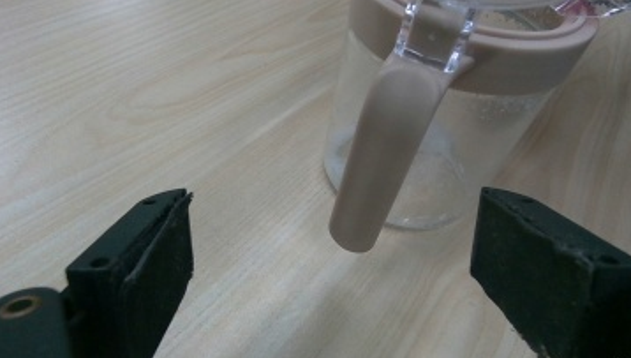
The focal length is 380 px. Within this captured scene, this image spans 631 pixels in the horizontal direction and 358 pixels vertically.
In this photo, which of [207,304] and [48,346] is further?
[207,304]

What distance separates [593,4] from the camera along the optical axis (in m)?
0.129

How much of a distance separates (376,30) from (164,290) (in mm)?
95

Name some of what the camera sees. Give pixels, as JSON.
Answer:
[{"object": "clear jar", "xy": [422, 129]}]

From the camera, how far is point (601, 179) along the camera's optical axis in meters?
0.217

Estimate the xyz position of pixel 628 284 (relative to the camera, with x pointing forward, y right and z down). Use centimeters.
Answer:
(6.4, 5.1, 1.7)

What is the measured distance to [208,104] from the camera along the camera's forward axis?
218 mm

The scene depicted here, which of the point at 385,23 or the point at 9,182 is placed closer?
the point at 385,23

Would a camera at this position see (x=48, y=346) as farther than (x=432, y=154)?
No

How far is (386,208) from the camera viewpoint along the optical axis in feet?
0.395

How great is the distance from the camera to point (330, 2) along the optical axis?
1.088 feet

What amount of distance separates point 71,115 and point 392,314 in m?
0.187

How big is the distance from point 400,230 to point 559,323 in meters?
0.105

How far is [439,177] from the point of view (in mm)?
149

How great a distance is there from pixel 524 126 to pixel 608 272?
88 millimetres

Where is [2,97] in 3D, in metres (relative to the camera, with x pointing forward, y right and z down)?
(0.200, -0.169, -0.044)

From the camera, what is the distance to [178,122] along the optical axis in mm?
205

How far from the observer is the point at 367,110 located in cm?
10.2
